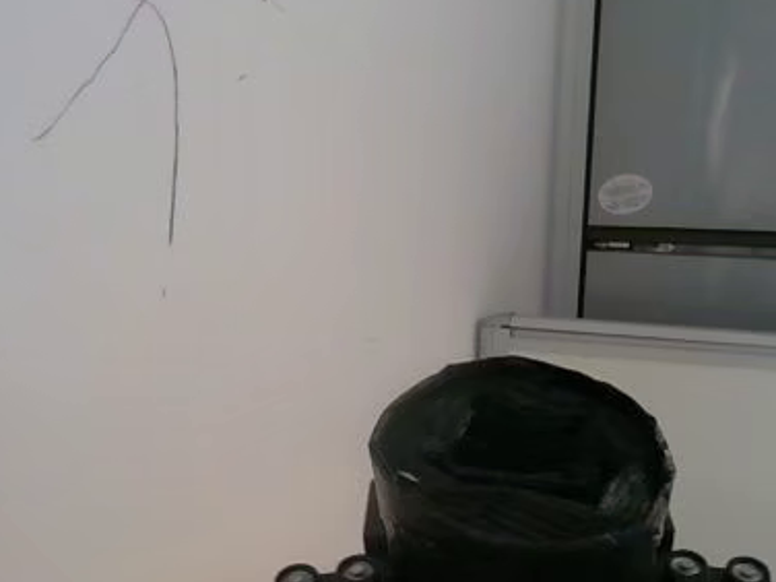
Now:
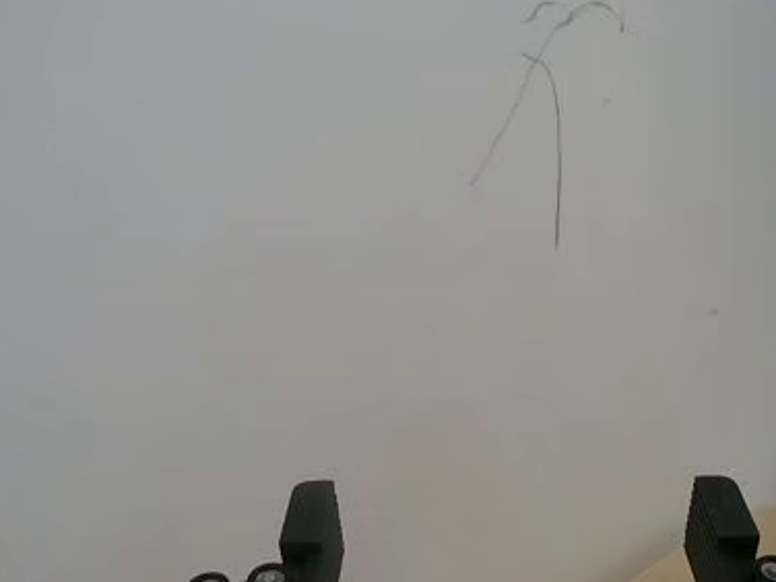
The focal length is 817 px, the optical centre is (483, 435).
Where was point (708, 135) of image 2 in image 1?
[365, 142]
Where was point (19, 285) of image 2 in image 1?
out of view
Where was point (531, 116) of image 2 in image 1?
[136, 70]
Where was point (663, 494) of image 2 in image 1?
[307, 539]
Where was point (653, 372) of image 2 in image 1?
[296, 400]
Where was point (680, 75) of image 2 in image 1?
[333, 68]
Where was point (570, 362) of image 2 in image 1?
[189, 383]
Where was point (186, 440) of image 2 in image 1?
out of view
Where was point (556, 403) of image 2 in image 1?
[168, 433]
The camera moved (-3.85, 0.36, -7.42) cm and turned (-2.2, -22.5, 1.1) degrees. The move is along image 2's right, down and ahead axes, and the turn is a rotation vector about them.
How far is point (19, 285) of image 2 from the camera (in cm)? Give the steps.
Same point in image 1: out of view, so can't triangulate
Depth ≈ 27.9 cm
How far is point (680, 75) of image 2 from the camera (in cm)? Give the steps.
Same point in image 1: (333, 68)
Lens distortion: small
With the camera's turn undone = (333, 68) rotated by (2.2, 22.5, -1.1) degrees = (651, 28)
Parallax in y = 28 - 75 = -47 px
Pixels from centre = 28 - 435 = -407 px
Depth = (focal length × move down - pixels from centre × move ahead) / parallax = (817 × 0.36 - (-407) × (-7.42)) / (-47) = (294.12 - 3019.94) / (-47) = -2725.82 / (-47) = 58.0 cm
